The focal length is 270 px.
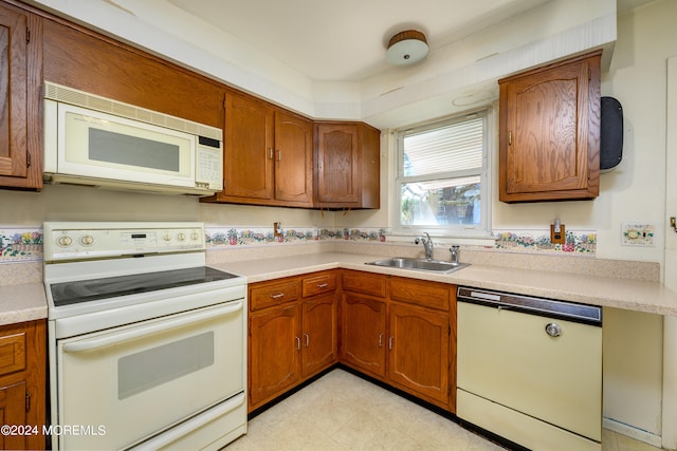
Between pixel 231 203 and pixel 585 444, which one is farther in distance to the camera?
pixel 231 203

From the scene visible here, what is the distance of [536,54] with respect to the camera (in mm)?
1578

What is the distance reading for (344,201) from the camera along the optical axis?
2.46 m

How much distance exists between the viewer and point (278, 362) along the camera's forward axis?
1770 mm

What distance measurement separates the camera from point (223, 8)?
64.2 inches

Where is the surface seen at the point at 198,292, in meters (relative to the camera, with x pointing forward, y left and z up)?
(1.35, 0.69, -0.33)

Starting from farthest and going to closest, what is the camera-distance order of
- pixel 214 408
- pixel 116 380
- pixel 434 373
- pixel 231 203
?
pixel 231 203 > pixel 434 373 > pixel 214 408 > pixel 116 380

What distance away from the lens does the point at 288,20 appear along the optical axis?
1.73m

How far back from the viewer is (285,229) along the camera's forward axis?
258 cm

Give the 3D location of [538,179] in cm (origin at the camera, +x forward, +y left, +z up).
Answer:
(162, -119, 28)

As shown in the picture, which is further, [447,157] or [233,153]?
[447,157]

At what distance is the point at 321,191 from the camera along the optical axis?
2.44m

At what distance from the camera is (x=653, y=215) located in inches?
59.3

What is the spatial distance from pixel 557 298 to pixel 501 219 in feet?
2.69

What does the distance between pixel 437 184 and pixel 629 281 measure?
53.3 inches

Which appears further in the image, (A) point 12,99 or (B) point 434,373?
(B) point 434,373

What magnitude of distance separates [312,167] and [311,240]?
0.78 m

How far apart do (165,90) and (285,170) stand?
0.92 meters

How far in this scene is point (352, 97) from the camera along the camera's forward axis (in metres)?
2.44

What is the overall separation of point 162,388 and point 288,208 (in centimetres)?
166

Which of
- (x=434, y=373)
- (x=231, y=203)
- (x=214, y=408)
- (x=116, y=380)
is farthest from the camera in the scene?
(x=231, y=203)

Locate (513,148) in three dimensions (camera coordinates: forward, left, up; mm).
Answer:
(1705, -1090, 481)

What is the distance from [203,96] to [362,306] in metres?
1.78
